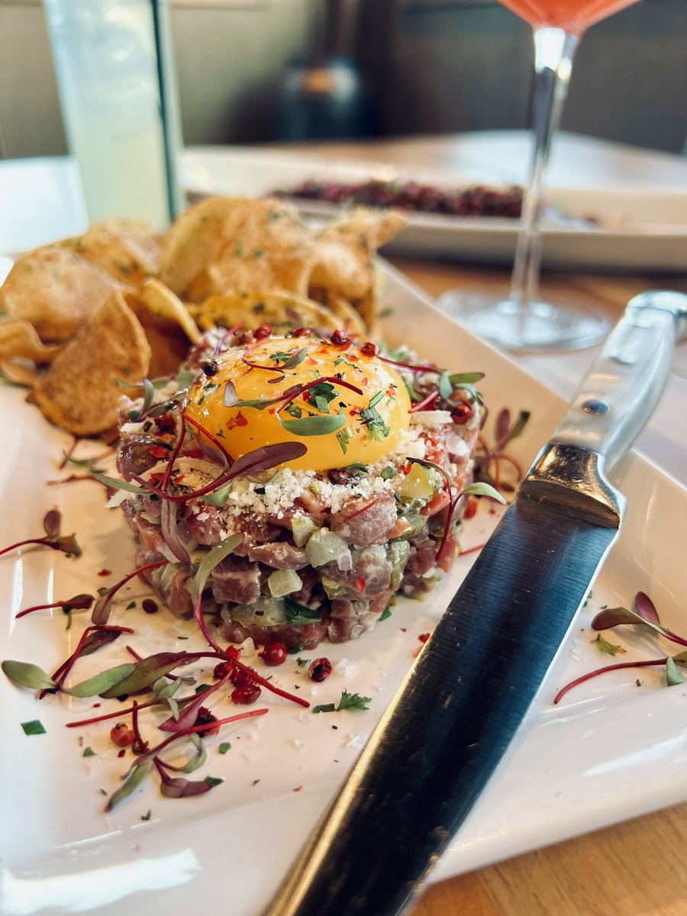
<question>Of the potato chip near [237, 249] and the egg yolk near [303, 401], which is a longer way from the camera?</question>
<answer>The potato chip is further away.</answer>
<question>Let me know the depth of the cocktail glass stem.</question>
<answer>Looks like 31 cm.</answer>
<question>Tell me how long the egg yolk near [303, 401] is, end to end.</question>
<answer>Approximately 4 cm.</answer>
<question>How far does the cocktail glass stem extend at its longest?</question>
<answer>Approximately 9 cm.</answer>
